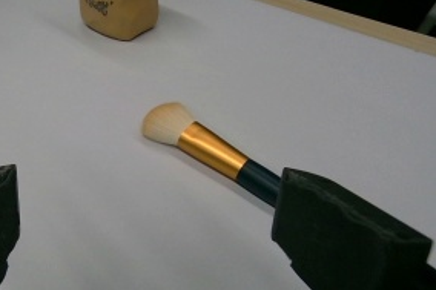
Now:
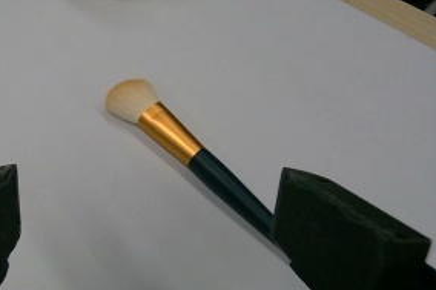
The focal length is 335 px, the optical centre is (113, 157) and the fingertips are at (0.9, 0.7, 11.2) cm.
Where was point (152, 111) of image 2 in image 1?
[191, 130]
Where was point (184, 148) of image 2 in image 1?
[230, 161]
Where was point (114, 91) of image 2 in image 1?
[150, 115]
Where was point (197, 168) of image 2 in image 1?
[247, 180]
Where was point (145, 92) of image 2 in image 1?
[181, 113]
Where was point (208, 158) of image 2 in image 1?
[258, 169]
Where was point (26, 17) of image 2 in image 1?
[51, 63]
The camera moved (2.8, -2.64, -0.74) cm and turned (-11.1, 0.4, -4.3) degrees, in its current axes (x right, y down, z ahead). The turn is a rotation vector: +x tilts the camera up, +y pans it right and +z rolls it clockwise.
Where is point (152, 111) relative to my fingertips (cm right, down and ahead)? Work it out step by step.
Match in image 1: (191, 130)
Lens distortion: small
Corrected for the turn = (191, 130) rotated by (11.1, -0.4, 4.3) degrees = (195, 69)
Parallax in x = 195 - 152 = 43 px
Pixels from centre = 195 - 113 = 82 px
Depth = (focal length · move right - pixels from centre · move ahead) / parallax = (335 · 2.8 - 82 · (-0.74)) / 43 = (938 - (-60.68)) / 43 = 998.68 / 43 = 23.2 cm
Right of the camera = (x - centre x) · depth / focal length = (152 - 113) · 23.2 / 335 = 2.7 cm
Down from the camera = (y - centre y) · depth / focal length = (111 - 157) · 23.2 / 335 = -3.2 cm
Offset = (right, down, depth) - fingertips = (2.7, -3.2, 23.2) - (0.9, 0.7, 11.2) = (1.8, -3.9, 12.0) cm
Is that point where the fingertips would close? no
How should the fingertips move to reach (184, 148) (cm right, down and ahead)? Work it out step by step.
Match in image 1: (230, 161)
Lens distortion: small
Corrected for the turn = (230, 161) rotated by (11.1, -0.4, 4.3) degrees = (231, 104)
Parallax in x = 231 - 184 = 47 px
Pixels from centre = 231 - 113 = 118 px
Depth = (focal length · move right - pixels from centre · move ahead) / parallax = (335 · 2.8 - 118 · (-0.74)) / 47 = (938 - (-87.32)) / 47 = 1025.32 / 47 = 21.8 cm
Right of the camera = (x - centre x) · depth / focal length = (184 - 113) · 21.8 / 335 = 4.6 cm
Down from the camera = (y - centre y) · depth / focal length = (148 - 157) · 21.8 / 335 = -0.6 cm
Offset = (right, down, depth) - fingertips = (4.6, -0.6, 21.8) - (0.9, 0.7, 11.2) = (3.7, -1.3, 10.6) cm
Is that point where the fingertips would close? no
